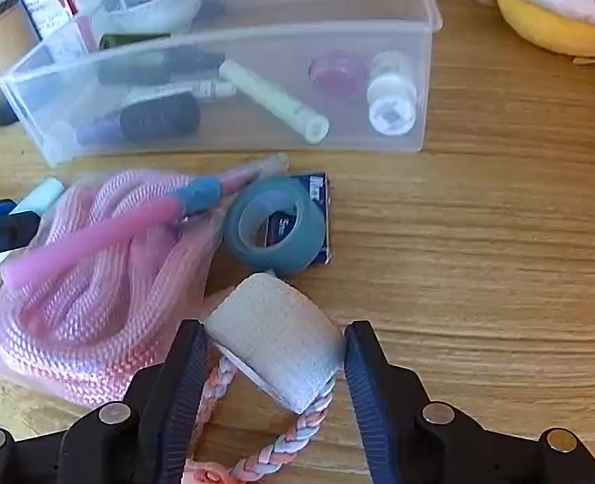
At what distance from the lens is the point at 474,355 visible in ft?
0.457

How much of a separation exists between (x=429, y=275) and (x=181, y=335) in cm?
10.3

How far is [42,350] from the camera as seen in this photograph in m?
0.111

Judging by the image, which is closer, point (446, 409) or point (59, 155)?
point (446, 409)

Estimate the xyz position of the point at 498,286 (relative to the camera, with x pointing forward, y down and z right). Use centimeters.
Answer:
(15.5, 1.8, 8.1)

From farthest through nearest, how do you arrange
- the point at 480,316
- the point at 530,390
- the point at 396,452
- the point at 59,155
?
the point at 59,155 > the point at 480,316 > the point at 530,390 > the point at 396,452

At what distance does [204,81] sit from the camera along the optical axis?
19.8cm

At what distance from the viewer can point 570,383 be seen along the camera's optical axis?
0.405ft

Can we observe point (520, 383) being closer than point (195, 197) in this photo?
Yes

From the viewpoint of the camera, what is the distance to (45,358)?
11.0 cm

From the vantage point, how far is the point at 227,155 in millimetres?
236

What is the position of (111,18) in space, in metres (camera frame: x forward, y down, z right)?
(0.303, -0.193, -0.158)

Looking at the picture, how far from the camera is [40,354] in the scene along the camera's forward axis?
0.110m

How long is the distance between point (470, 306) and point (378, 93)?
4.14 inches

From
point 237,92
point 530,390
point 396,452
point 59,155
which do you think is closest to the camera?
point 396,452

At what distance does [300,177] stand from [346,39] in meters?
0.069

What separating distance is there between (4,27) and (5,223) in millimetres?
229

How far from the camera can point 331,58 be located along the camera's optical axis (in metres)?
0.176

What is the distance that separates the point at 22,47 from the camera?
297mm

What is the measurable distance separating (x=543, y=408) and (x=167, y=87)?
0.732 feet

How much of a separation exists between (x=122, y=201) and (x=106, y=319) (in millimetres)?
60

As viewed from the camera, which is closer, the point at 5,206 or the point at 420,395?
the point at 420,395

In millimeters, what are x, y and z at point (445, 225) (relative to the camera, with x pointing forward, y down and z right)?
(180, -7, 66)
